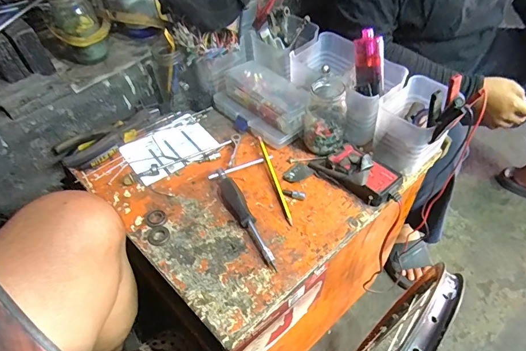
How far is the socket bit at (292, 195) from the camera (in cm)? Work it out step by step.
Edge pixels: (282, 191), (305, 197)
Real span parallel to the image plane ≈ 3.5 cm
Span in pixels = sqrt((305 - 282)^2 + (197 - 191)^2) = 24 px
Focal length ≈ 370 px
Depth = focal length * real span / span in pixels = 370 * 3.5 / 24 = 54.0 cm
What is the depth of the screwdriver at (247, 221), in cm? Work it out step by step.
Edge pixels: (221, 171), (269, 268)
Real span parallel to the image plane ≈ 15.3 cm
Span in pixels = sqrt((269 - 221)^2 + (268 - 171)^2) = 108 px
Depth = focal length * real span / span in pixels = 370 * 15.3 / 108 = 52.4 cm
